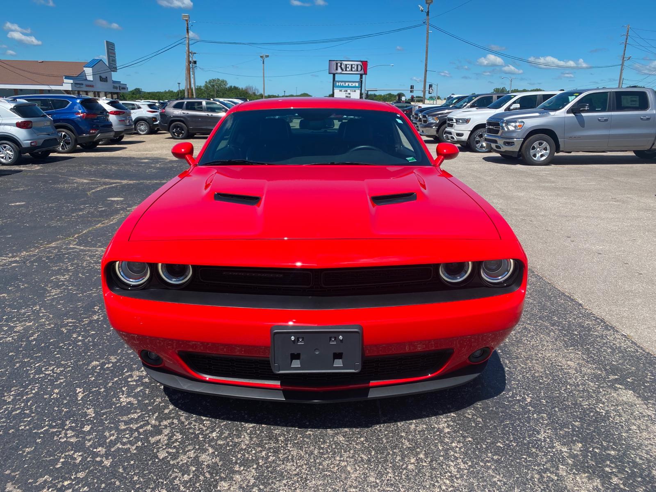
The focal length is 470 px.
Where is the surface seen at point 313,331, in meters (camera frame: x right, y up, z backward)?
(-0.06, -0.33, -1.81)

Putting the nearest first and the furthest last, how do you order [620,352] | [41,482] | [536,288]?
[41,482], [620,352], [536,288]

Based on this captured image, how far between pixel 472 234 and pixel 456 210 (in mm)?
237

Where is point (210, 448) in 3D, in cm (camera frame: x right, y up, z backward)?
(-52, -90, -209)

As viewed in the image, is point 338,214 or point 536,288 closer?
point 338,214

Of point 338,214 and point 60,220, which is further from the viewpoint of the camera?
point 60,220

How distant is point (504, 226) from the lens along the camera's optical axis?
216cm

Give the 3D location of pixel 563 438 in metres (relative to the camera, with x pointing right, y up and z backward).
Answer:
(1.08, -0.88, -2.16)

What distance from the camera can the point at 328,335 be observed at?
5.96 ft

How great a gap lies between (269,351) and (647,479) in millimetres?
1623

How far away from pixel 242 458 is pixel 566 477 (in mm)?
1348

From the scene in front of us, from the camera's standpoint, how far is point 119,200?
7.71 m

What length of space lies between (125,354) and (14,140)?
36.5 feet

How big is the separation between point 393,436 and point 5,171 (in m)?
11.8

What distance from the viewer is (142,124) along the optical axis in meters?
22.3

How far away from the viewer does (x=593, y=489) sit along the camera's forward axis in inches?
73.4

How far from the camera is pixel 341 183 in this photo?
8.20 ft

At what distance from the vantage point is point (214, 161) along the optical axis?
313 cm

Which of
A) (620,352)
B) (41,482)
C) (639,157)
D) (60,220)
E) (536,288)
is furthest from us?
(639,157)

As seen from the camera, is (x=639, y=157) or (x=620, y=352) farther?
(x=639, y=157)

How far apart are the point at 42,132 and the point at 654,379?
13.4 meters

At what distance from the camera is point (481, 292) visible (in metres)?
2.04

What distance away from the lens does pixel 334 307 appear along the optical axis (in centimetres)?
187
